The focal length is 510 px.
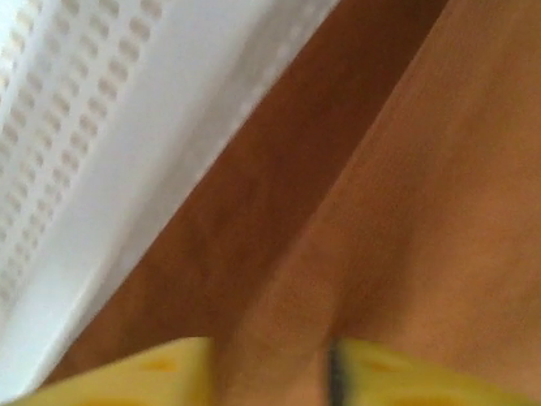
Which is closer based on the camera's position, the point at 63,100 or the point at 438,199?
the point at 438,199

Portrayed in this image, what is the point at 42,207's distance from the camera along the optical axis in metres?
0.23

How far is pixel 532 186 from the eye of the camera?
0.510ft

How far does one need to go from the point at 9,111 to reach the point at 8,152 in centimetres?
2.0

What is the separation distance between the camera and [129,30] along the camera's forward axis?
196mm

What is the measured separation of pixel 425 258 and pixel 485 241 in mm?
20

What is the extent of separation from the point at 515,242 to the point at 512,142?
0.102 ft

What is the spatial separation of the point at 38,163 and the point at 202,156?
3.19 inches

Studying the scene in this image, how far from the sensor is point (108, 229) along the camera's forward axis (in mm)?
103

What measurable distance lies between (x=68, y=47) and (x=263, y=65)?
0.279 ft

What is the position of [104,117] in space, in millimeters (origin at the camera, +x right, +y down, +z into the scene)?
(-69, -35, 210)

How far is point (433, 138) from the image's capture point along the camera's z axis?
0.15 m

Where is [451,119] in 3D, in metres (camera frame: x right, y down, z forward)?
(0.052, -0.024, 0.146)

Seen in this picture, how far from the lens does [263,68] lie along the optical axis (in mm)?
187

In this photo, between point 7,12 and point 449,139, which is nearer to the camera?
point 449,139

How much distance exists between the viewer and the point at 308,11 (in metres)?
0.18

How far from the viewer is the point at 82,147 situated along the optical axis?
21.8 centimetres

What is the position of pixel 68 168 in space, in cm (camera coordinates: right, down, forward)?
(-8.9, -1.5, 22.3)

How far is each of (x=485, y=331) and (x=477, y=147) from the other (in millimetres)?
57

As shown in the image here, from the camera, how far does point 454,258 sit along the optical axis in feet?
0.52

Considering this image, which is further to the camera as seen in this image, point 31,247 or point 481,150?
point 31,247
